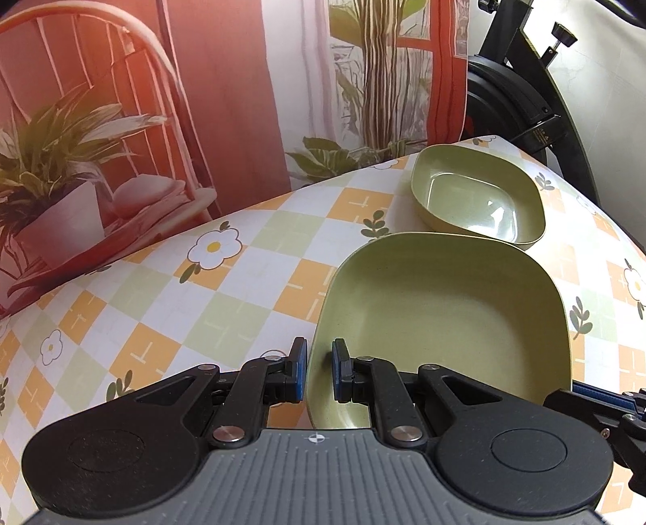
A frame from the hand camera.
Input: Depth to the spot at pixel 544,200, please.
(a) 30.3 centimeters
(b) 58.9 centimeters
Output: a
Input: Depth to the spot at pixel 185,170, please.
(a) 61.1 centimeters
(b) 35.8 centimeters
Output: b
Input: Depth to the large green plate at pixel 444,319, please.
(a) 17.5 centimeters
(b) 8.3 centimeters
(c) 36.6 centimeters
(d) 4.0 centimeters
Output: a
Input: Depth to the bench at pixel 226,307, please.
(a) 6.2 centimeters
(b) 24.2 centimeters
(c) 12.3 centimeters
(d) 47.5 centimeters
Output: b
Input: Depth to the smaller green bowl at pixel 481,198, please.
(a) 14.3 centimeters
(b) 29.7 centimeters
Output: b
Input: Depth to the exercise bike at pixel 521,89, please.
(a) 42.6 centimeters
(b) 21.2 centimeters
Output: a
